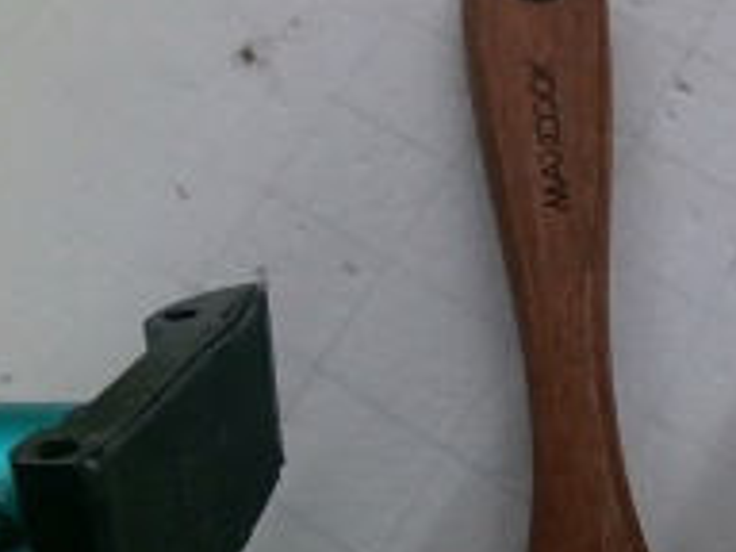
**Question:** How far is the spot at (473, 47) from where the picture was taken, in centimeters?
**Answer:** That's 13.4 centimeters.

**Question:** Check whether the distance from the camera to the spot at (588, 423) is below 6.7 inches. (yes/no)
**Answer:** yes

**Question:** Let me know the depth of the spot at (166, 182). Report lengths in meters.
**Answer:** 0.146 meters, roughly.

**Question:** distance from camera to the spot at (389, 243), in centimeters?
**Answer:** 13.6 centimeters from the camera.

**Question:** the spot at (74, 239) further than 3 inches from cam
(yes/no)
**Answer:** yes

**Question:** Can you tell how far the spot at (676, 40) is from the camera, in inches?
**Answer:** It's roughly 5.5 inches from the lens.

